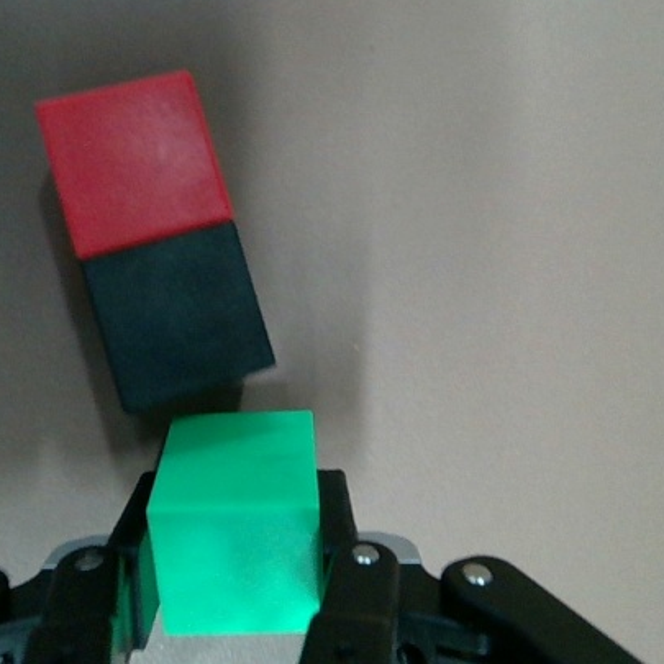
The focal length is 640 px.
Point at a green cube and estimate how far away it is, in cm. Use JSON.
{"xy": [235, 504], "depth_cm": 12.4}
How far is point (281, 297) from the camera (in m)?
0.18
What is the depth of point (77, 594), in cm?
10.4
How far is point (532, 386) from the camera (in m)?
0.19
